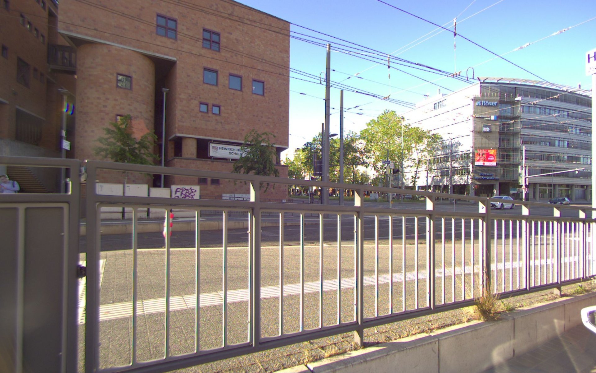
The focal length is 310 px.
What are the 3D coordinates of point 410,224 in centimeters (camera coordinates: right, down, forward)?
(480, 150, 1333)

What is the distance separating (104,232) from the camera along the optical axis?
31.4 feet

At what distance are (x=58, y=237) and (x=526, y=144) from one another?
81017mm

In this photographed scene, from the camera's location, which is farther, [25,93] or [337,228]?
[25,93]

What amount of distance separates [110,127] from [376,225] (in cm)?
1834

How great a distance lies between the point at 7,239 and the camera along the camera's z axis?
310 inches

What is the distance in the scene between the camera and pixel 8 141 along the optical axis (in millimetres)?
23048

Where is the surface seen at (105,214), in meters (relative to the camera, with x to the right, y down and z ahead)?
(-7.55, 0.97, 11.81)

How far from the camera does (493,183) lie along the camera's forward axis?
66.6 metres

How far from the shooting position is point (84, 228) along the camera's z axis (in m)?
9.26

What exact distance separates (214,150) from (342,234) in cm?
2301

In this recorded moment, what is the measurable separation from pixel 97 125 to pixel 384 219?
23700 millimetres

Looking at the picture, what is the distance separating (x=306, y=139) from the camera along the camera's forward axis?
237 ft

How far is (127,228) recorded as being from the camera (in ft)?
32.3

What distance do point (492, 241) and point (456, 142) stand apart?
69988 millimetres

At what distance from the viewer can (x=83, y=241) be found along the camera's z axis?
7.92 meters

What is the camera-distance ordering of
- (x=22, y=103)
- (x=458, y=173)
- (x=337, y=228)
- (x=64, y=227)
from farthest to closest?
(x=458, y=173) → (x=22, y=103) → (x=337, y=228) → (x=64, y=227)

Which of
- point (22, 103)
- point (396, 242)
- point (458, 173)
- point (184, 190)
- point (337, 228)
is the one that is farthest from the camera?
point (458, 173)

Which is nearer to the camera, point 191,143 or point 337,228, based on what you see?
point 337,228

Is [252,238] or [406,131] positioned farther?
[406,131]

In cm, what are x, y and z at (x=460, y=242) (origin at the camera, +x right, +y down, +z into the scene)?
(394, 128, 752)

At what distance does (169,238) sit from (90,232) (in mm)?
2796

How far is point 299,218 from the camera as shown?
1389cm
